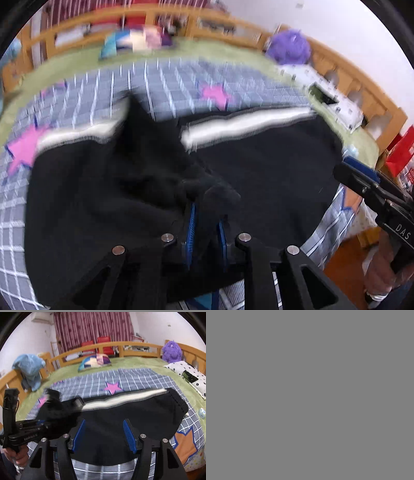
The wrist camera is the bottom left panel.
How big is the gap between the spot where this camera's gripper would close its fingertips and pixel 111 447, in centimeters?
11.3

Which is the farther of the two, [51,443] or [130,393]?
[130,393]

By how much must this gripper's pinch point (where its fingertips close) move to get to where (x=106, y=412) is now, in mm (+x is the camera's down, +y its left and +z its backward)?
(9, -5, -155)

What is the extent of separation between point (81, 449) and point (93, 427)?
85mm

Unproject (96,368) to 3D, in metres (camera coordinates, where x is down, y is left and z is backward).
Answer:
(-0.315, 0.082, -0.756)

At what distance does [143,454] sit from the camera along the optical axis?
0.047m

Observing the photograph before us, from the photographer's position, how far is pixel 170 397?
247 millimetres

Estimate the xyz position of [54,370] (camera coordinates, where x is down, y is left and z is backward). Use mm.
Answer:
(-503, 846, -1095)

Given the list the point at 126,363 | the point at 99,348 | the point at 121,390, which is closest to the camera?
the point at 121,390

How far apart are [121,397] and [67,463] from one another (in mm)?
302

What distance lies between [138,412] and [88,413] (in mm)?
186

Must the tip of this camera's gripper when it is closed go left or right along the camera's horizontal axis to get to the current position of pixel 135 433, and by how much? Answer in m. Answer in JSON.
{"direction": "right", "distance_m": 0.033}

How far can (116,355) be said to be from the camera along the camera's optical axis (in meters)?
1.642

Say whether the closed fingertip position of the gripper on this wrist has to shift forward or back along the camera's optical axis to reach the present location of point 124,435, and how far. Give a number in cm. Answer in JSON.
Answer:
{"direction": "forward", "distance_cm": 8.4}

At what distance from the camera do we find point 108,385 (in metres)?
0.449

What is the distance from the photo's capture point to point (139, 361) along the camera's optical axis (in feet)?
2.670

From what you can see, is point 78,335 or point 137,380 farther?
point 78,335

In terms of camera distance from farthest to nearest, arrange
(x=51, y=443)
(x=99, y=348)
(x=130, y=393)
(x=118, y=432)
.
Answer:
(x=99, y=348), (x=130, y=393), (x=118, y=432), (x=51, y=443)

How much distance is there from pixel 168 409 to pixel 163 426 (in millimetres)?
71

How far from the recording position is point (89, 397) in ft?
1.234

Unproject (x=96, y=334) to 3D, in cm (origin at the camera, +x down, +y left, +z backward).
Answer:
(-185.6, 22.9, -170.1)

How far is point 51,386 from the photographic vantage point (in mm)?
609

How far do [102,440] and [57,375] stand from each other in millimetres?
997

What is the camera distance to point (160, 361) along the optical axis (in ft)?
2.750

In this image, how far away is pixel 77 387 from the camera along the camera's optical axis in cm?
48.4

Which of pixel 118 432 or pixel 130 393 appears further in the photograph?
pixel 130 393

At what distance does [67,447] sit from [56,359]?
134.4 centimetres
